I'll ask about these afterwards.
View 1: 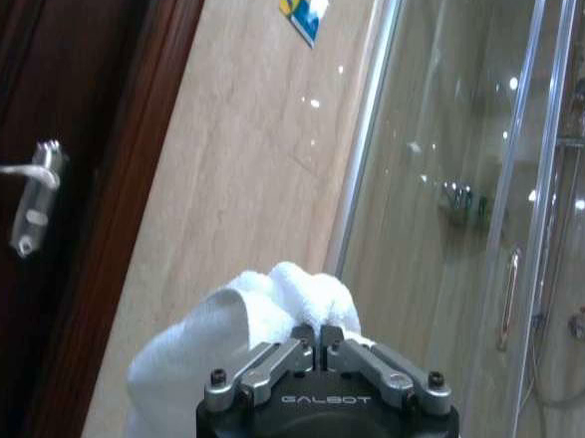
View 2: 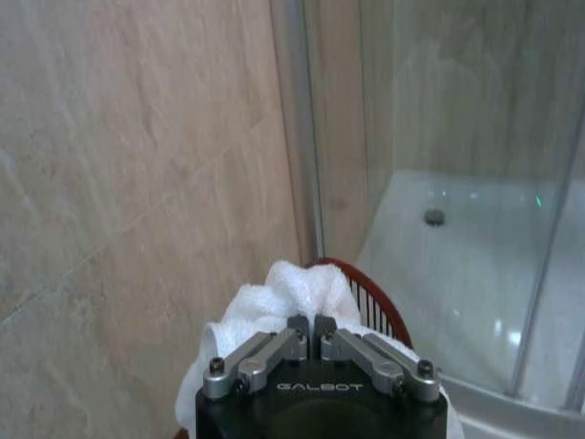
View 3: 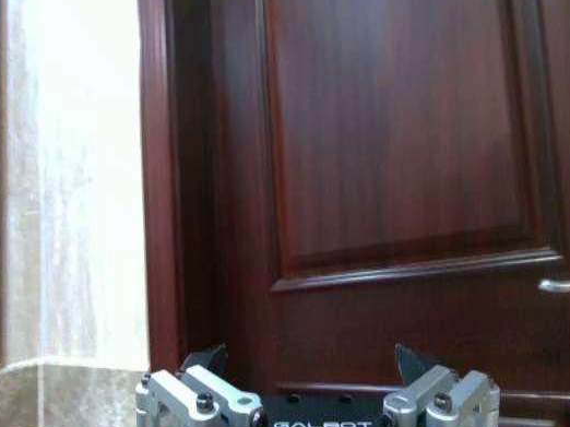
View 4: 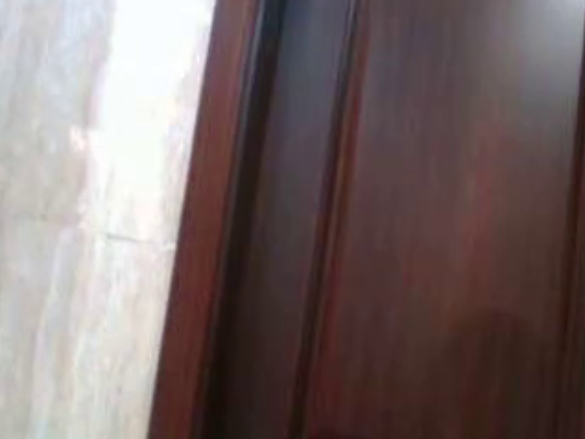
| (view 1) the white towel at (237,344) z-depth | 18 cm |
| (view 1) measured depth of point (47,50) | 53 cm |
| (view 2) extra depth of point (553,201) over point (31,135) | 19 cm |
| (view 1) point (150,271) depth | 57 cm |
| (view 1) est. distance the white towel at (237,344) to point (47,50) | 56 cm |
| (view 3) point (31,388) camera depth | 77 cm |
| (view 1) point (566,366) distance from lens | 113 cm |
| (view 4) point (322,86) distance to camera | 106 cm |
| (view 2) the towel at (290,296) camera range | 20 cm |
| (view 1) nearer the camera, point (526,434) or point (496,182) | point (496,182) |
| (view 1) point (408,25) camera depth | 99 cm |
